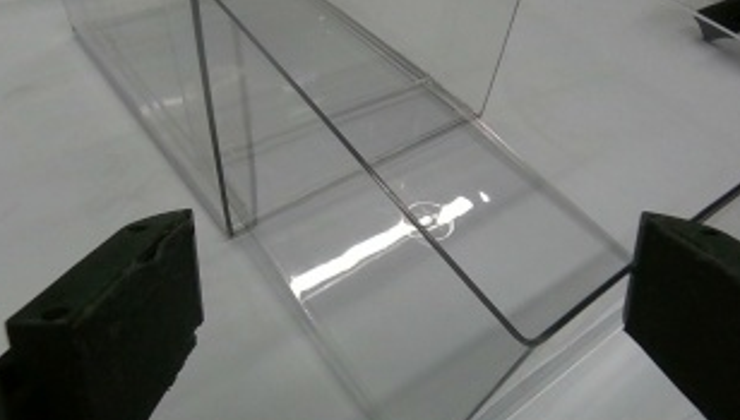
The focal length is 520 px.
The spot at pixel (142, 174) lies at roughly 23.7 centimeters from the camera.
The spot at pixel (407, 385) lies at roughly 18.4 centimeters from the camera.
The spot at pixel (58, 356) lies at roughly 6.1 centimeters from the camera.
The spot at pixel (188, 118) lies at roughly 19.8 centimeters from the camera.
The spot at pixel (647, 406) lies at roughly 19.0 centimeters from the camera.
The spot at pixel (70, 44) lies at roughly 29.5 centimeters from the camera.
